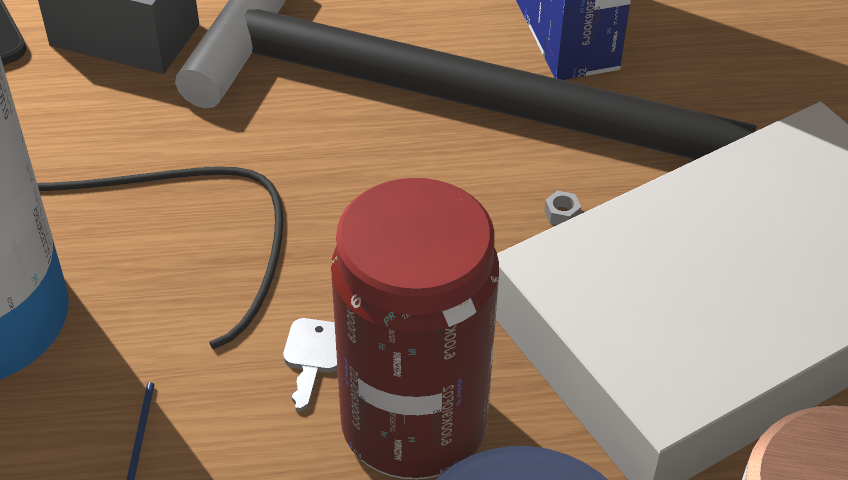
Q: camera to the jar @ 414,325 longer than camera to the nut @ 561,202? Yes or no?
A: No.
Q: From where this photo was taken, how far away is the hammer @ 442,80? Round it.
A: Roughly 74 cm.
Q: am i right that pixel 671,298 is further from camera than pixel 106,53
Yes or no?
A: No.
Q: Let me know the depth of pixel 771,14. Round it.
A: Roughly 81 cm.
